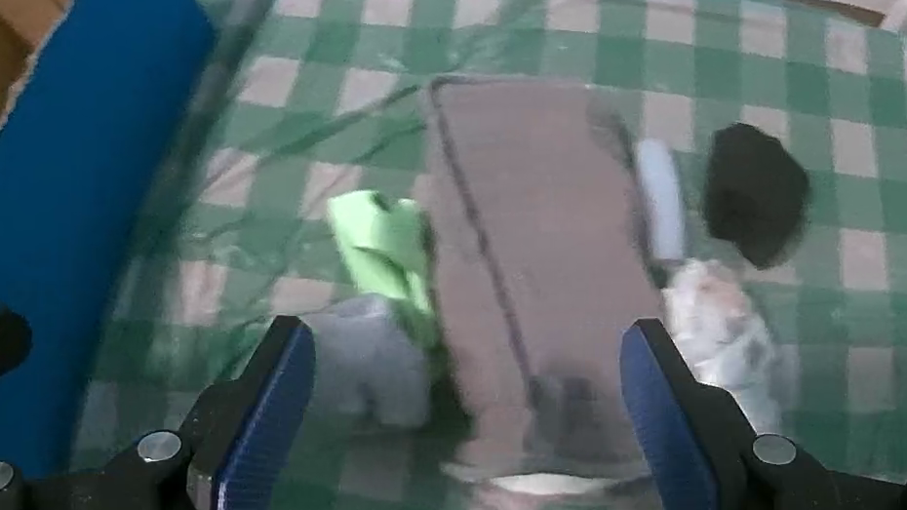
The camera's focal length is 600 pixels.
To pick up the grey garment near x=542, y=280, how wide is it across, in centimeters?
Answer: 9.1
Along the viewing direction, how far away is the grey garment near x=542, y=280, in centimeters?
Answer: 24.7
